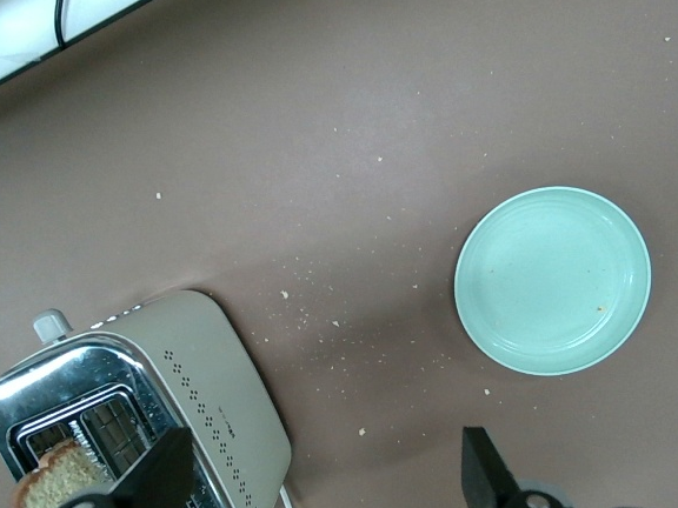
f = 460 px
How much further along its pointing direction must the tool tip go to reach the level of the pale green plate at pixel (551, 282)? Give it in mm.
About 322 mm.
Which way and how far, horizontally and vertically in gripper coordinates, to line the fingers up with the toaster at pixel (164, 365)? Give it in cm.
Move the gripper 14.4 cm to the left and 3.5 cm down.
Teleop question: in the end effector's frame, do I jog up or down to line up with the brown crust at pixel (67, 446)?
Move down.
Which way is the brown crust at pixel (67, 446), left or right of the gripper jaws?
Hmm, left.
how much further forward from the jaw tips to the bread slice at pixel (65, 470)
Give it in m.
Estimated 0.178 m.
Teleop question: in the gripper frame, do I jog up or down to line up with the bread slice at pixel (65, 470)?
Move down.
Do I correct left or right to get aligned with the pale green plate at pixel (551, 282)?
right
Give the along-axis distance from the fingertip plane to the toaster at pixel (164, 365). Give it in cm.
Around 19.4 cm to go.
